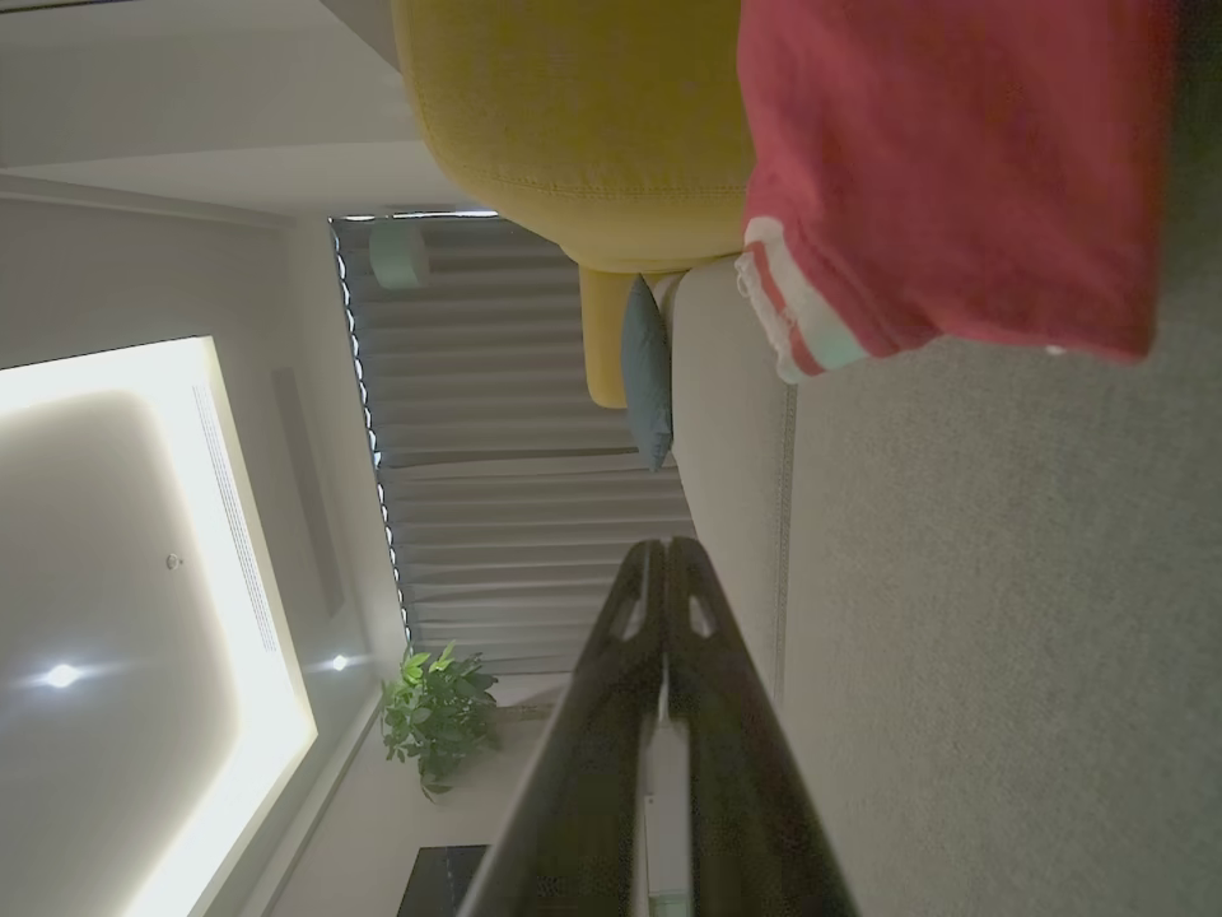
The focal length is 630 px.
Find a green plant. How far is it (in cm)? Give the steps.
Position in the image: (435, 702)
Edge pixels: (388, 755), (487, 673)
Span in the image = sqrt((487 - 388)^2 + (755 - 673)^2) = 129 px
True span: about 76.5 cm
Distance = focal length * true span / span in the image = 630 * 76.5 / 129 = 373.6 cm
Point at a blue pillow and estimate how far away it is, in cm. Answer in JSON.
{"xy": [644, 345], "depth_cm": 177.0}
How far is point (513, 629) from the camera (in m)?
4.42
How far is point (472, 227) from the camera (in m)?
3.52
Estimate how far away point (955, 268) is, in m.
0.11
